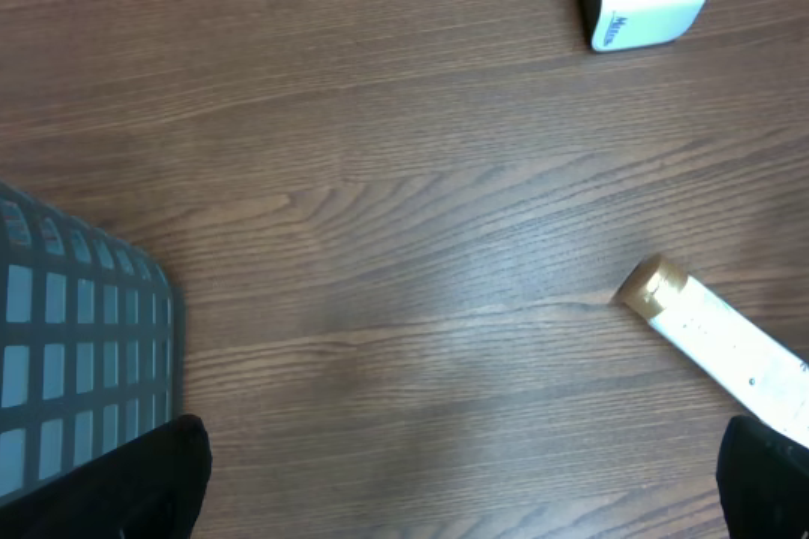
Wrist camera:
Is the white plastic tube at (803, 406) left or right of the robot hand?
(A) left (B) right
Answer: (B) right
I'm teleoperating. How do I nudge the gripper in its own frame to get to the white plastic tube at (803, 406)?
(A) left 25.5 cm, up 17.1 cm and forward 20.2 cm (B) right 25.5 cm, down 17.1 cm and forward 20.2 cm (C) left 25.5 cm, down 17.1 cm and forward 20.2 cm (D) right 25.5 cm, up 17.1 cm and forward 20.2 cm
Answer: (B) right 25.5 cm, down 17.1 cm and forward 20.2 cm
